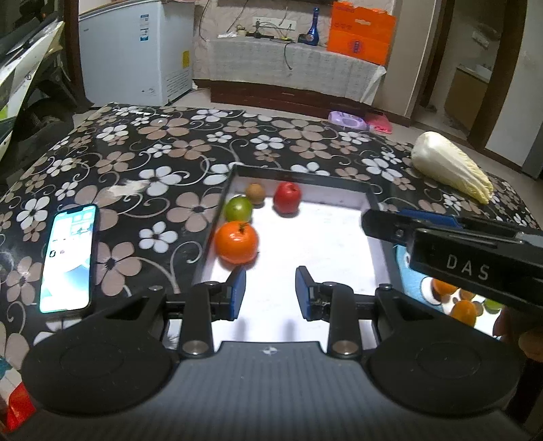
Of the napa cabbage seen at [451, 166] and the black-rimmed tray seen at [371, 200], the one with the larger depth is the napa cabbage.
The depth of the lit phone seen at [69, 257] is 20.8 centimetres.
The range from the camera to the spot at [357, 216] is 31.7 centimetres.
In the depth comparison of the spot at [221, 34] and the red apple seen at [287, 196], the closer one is the red apple seen at [287, 196].
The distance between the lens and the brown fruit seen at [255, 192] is 30.1 centimetres.
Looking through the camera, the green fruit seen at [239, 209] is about 26.7 centimetres away.
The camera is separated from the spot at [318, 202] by 32.6 centimetres.
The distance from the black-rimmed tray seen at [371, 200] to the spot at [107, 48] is 202.8 centimetres.
